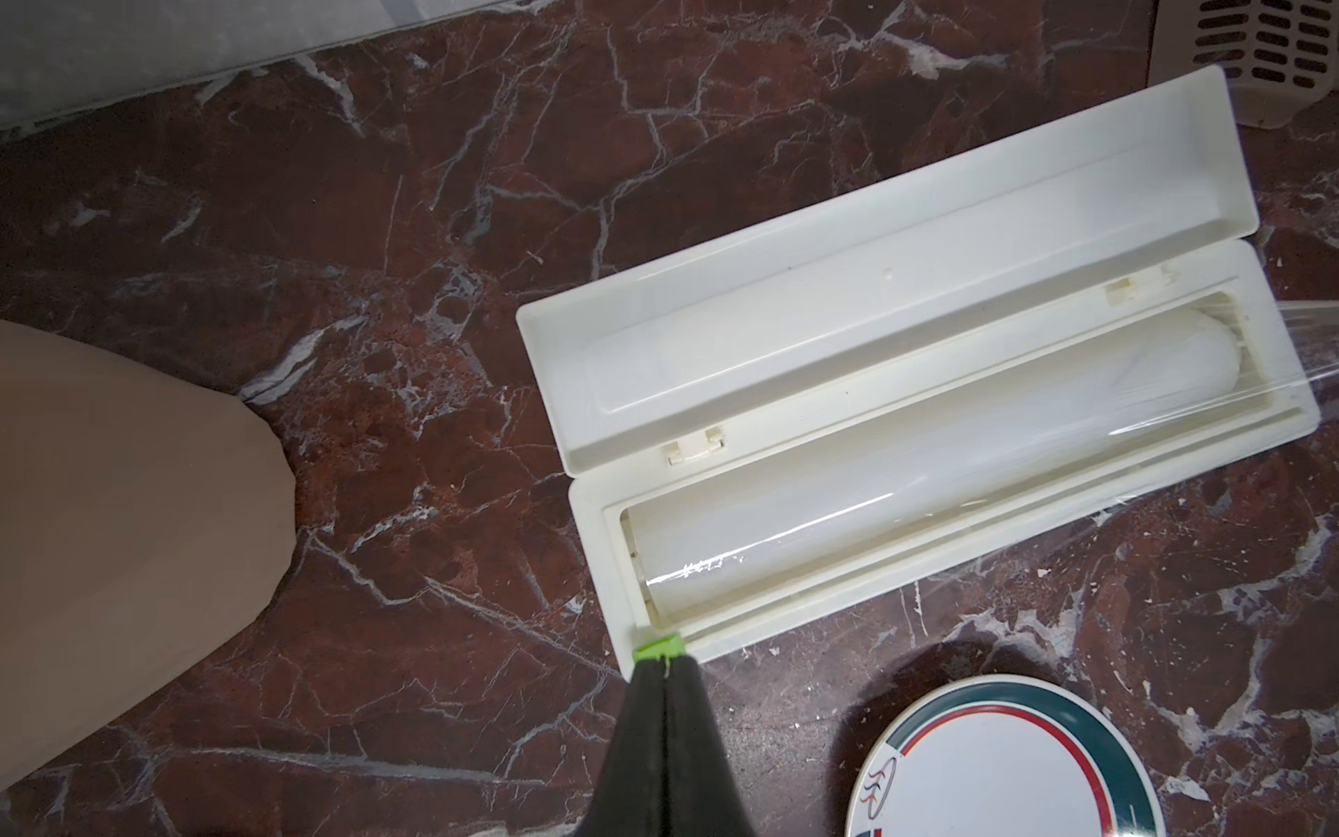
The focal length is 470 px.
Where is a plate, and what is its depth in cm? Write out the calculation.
Pixel: (1001, 759)
Opposite edges: (870, 756), (1137, 756)
Span in pixels = 1137 − 870 = 267 px
Real span ≈ 15.3 cm
Depth = focal length × real span ÷ span in pixels = 470 × 15.3 ÷ 267 = 26.9 cm
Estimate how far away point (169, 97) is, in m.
0.30
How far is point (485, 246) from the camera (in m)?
0.29
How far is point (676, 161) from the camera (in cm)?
29.9
